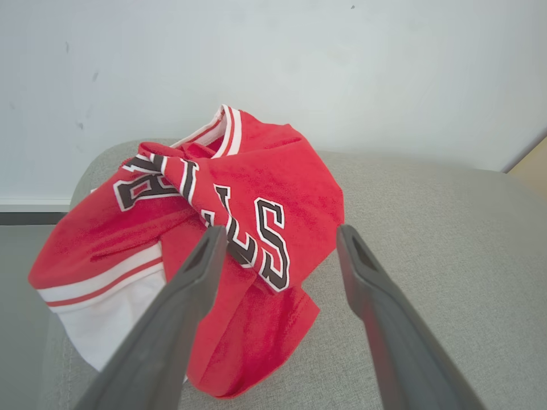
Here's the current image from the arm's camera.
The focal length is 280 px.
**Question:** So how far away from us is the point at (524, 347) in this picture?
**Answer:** Depth: 24.8 centimetres.

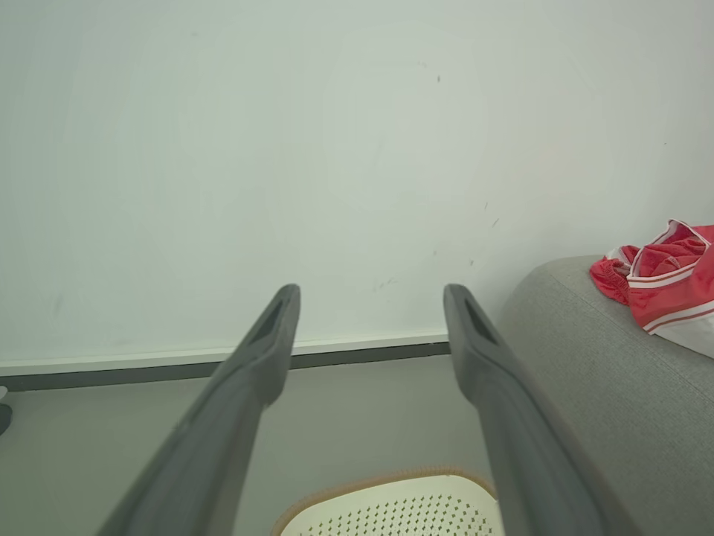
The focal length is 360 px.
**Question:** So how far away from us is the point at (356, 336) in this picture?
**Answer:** Depth: 80.4 centimetres.

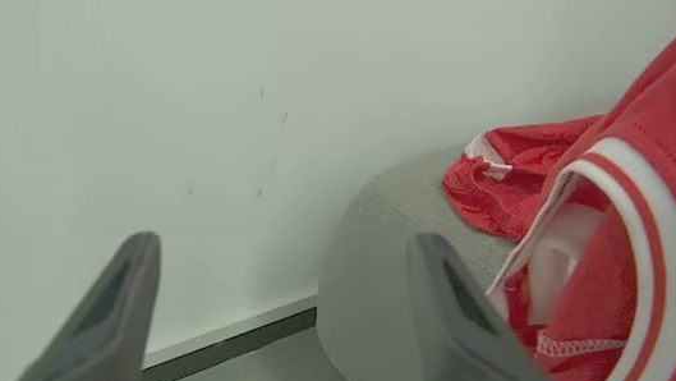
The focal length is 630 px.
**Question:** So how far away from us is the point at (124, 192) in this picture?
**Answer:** Depth: 66.4 centimetres.

